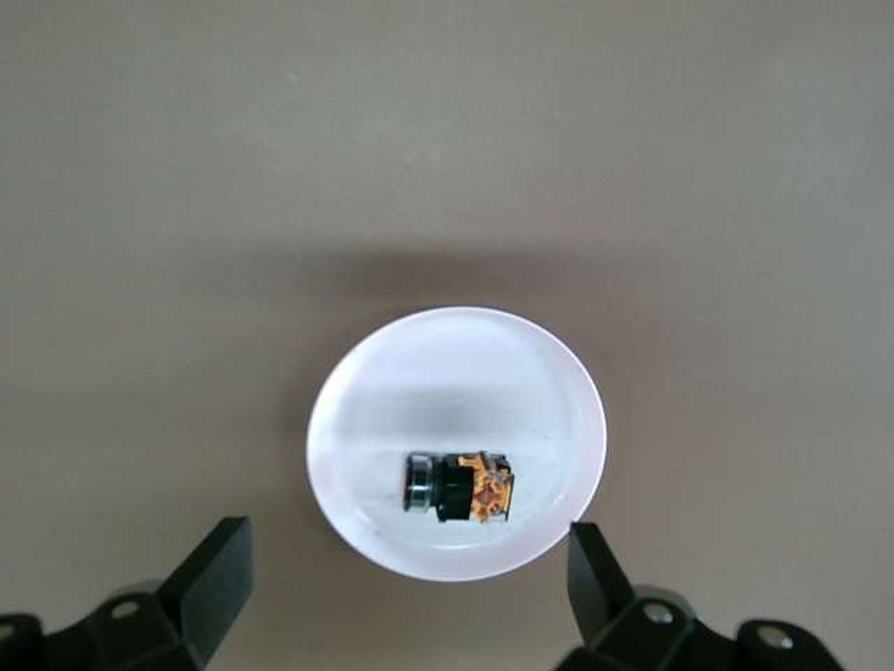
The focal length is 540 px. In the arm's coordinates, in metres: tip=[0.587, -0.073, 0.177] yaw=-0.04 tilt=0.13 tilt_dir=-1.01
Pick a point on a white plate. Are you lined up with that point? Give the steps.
White plate: pixel (444, 380)
Spot straight below the gripper: (409, 371)
Offset right in the image ≈ 0.022 m
Offset up in the image ≈ -0.007 m
Image right, in the arm's axes = (cos(yaw), sin(yaw)) = (cos(-0.04), sin(-0.04)) = (0.999, -0.040)
Image up, in the arm's axes = (-sin(yaw), cos(yaw)) = (0.040, 0.999)
Move = offset right × image right + offset up × image up = 0.022 × (0.999, -0.040) + (-0.007) × (0.040, 0.999) = (0.022, -0.008) m
New position = tip + move = (0.587, -0.073) + (0.022, -0.008) = (0.609, -0.081) m
Distance to move = √(0.022² + (-0.008)²) = 0.023 m
Lined up (within 0.02 m)? 0.023 ≥ 0.02, so no
